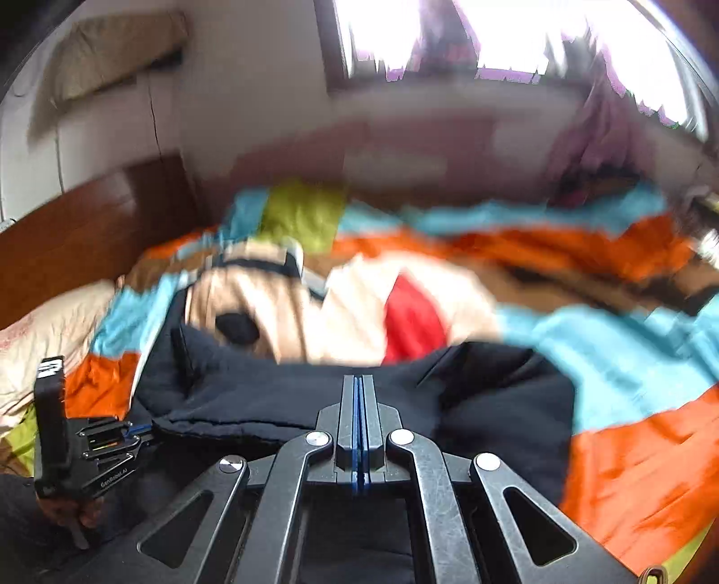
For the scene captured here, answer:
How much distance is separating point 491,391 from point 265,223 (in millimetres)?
759

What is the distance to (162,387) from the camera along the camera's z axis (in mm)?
278

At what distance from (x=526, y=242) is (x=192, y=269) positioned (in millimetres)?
744

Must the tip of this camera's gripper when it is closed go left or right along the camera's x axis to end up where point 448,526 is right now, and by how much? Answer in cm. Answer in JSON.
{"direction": "right", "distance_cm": 1.9}

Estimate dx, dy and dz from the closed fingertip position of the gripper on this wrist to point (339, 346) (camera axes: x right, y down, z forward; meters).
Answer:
(-0.020, 0.006, 0.213)

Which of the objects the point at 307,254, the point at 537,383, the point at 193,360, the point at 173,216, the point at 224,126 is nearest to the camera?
the point at 537,383

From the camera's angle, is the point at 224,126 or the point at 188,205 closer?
the point at 224,126

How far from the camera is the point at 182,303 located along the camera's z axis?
0.48 m

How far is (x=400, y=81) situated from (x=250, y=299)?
0.87 metres

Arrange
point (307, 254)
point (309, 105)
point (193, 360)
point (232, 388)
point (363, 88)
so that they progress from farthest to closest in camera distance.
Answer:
point (309, 105)
point (363, 88)
point (307, 254)
point (193, 360)
point (232, 388)

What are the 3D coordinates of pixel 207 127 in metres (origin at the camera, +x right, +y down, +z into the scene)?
(-0.728, -0.909, 0.985)

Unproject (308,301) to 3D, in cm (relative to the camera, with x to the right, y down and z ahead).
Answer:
(-6.8, -1.5, 40.1)

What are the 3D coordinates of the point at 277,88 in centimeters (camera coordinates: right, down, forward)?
(-31.4, -90.0, 80.7)

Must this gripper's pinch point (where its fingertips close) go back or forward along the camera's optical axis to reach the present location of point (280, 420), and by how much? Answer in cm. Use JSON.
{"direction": "forward", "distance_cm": 6.2}

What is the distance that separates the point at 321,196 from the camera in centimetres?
84.1

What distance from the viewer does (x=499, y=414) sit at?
7.36 inches

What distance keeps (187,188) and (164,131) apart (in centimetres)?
36.6

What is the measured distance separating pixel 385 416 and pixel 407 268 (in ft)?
1.45

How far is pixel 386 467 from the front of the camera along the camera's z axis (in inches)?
2.82

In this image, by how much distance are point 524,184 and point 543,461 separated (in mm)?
907

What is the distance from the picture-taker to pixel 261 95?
83.7 centimetres

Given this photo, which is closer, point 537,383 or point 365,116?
point 537,383

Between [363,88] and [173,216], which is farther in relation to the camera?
[173,216]

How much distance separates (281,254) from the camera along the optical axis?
0.49 meters

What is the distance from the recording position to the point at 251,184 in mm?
1106

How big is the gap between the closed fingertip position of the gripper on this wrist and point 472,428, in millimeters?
121

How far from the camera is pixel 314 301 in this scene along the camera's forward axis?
40.5 centimetres
